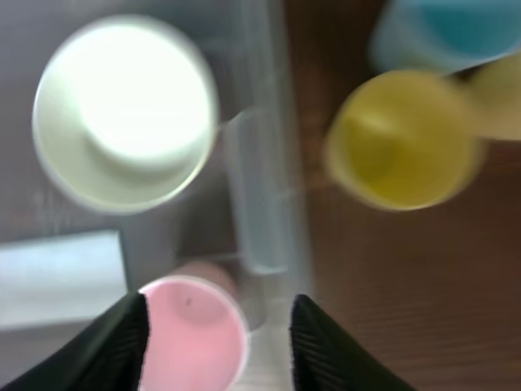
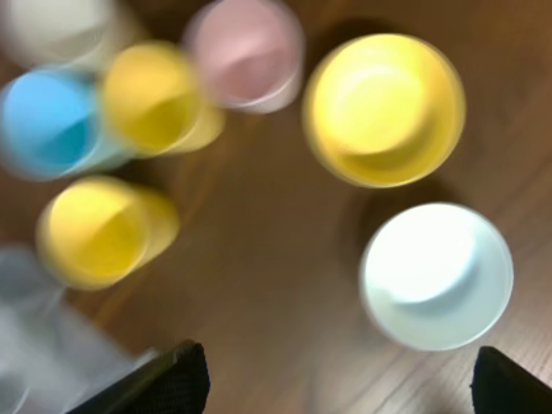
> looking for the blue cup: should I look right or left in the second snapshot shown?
Left
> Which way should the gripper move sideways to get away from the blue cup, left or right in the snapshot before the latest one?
Left
